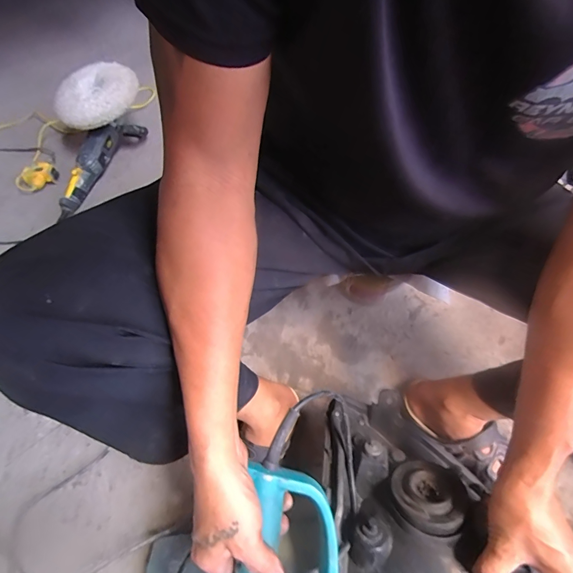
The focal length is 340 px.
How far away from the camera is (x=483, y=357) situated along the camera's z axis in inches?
26.33

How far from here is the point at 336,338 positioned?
70.8 centimetres

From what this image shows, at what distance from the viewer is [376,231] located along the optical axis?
388 mm

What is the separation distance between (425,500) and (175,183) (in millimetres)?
430

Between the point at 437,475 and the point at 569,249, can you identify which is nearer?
the point at 569,249

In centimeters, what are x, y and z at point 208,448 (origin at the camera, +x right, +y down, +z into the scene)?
(-6.3, 13.2, 27.6)

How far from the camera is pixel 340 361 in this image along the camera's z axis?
26.91 inches

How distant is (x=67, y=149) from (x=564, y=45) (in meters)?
1.24

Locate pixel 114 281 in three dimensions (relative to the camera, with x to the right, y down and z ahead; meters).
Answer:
(-0.136, -0.004, 0.268)

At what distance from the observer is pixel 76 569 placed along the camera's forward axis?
0.53 metres

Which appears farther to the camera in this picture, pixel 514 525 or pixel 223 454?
pixel 514 525

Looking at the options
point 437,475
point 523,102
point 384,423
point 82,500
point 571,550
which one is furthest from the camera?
point 82,500

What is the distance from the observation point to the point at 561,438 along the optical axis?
1.014 ft

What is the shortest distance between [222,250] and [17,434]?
0.65m

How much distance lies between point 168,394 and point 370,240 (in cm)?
28.1

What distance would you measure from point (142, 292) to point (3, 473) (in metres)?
0.60

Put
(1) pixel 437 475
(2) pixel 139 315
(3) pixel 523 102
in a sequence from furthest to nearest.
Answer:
(1) pixel 437 475, (2) pixel 139 315, (3) pixel 523 102

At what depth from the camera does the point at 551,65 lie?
181mm

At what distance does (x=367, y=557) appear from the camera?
37.9cm

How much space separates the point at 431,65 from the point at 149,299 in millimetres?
260

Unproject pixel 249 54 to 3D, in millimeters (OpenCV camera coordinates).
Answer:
(-22, -138, 202)

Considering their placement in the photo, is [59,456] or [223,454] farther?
[59,456]

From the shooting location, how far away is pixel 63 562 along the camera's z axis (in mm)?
534
